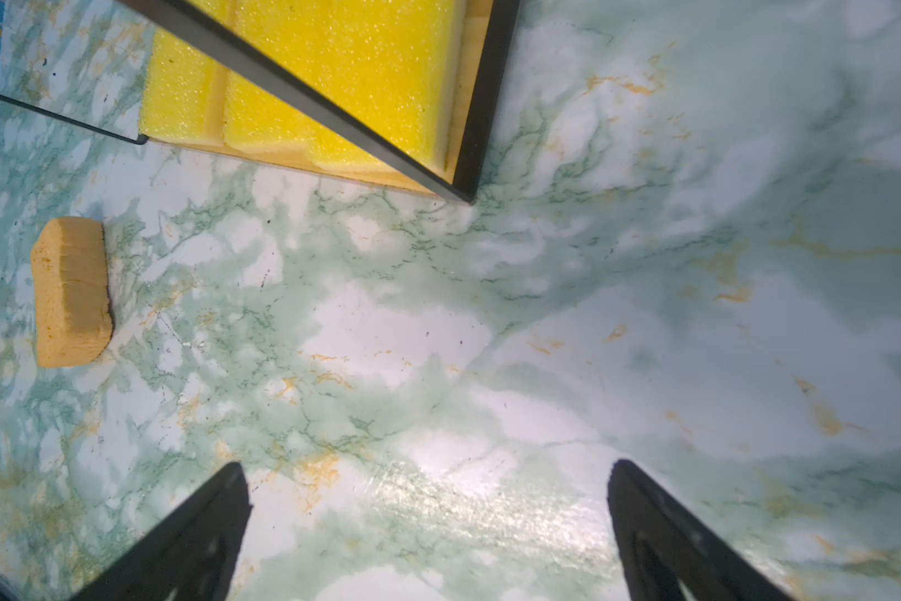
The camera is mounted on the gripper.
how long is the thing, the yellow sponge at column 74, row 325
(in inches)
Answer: 5 inches
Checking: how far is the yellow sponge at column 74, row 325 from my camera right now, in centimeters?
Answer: 29 centimeters
